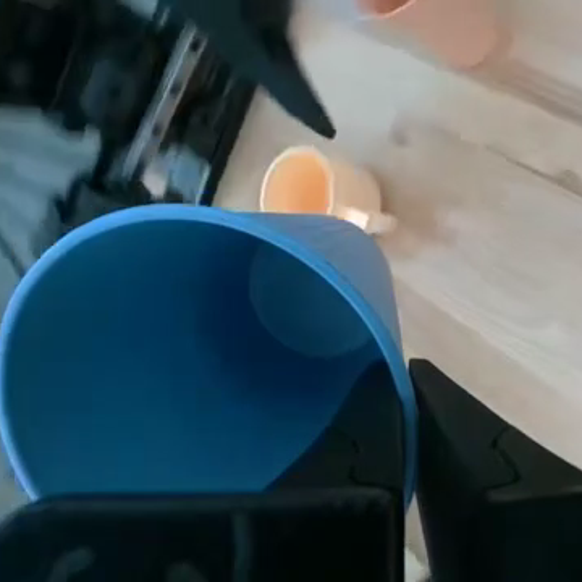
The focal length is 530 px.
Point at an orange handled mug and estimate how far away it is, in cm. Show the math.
Pixel: (312, 185)
Endpoints: (265, 174), (381, 199)
Size in pixels = √((381 - 265)² + (199 - 174)²) = 119 px
Physical size ≈ 11.0 cm
Depth = focal length × physical size / size in pixels = 530 × 11.0 / 119 = 49.0 cm
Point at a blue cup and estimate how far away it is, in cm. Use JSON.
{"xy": [198, 328], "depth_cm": 15.6}
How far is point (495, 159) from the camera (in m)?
0.446
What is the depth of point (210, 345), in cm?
16.0
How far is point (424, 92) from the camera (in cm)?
48.7
